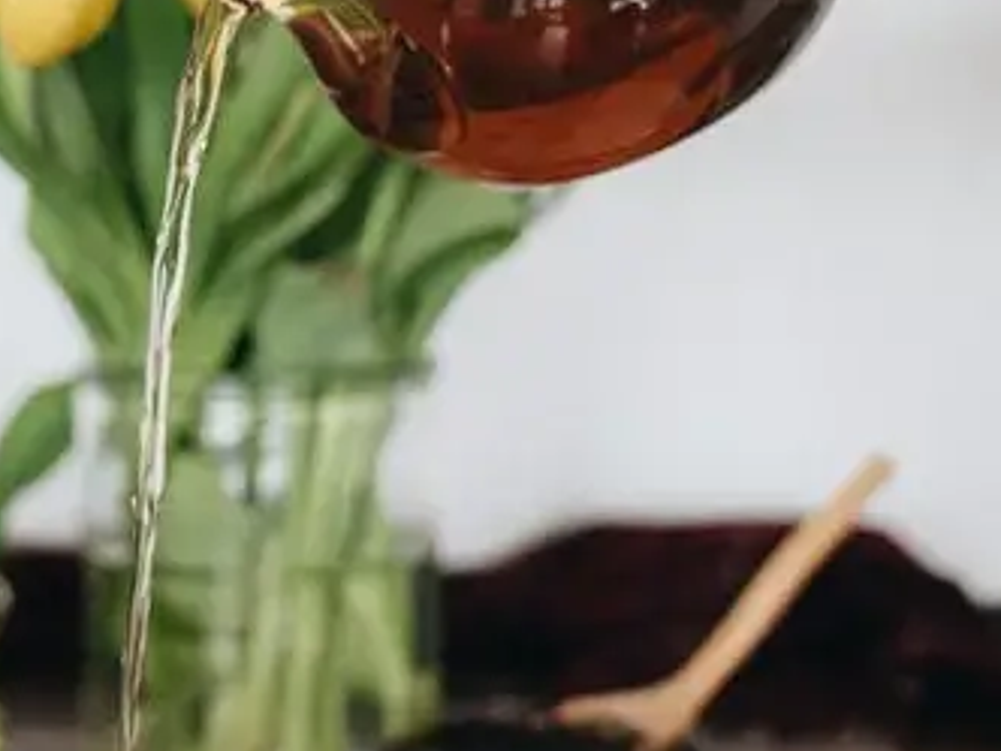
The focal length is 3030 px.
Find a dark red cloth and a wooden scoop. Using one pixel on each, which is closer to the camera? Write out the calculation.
Dark red cloth: pixel (803, 665), depth ≈ 97.4 cm
Wooden scoop: pixel (734, 628), depth ≈ 78.6 cm
Compare the depths: 78.6 < 97.4
Closer: wooden scoop
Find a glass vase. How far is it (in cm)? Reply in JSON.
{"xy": [260, 604], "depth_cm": 79.5}
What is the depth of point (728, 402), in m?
1.04
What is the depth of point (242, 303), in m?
0.80
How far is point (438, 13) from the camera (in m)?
0.64
